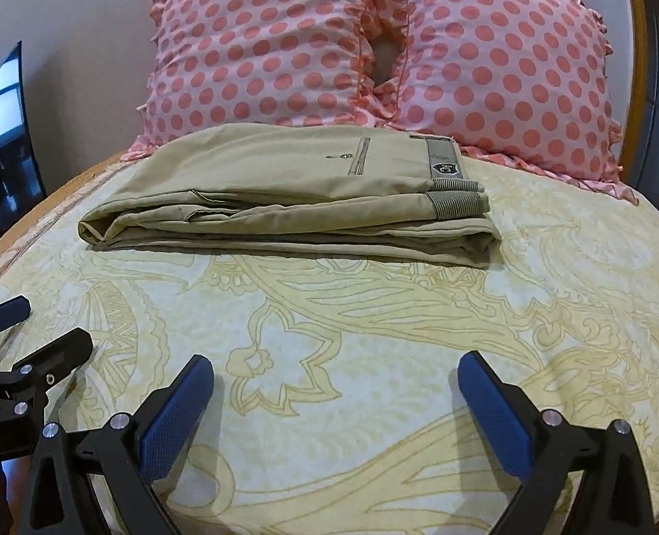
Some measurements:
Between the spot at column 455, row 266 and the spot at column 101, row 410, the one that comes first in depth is the spot at column 101, row 410.
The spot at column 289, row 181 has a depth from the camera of 18.1 cm.
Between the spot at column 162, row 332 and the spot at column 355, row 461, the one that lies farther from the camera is the spot at column 162, row 332.
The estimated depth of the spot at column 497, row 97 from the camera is 30.5 cm.
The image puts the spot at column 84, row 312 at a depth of 13.8 cm.
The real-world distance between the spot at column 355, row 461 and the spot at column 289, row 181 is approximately 15.8 cm.
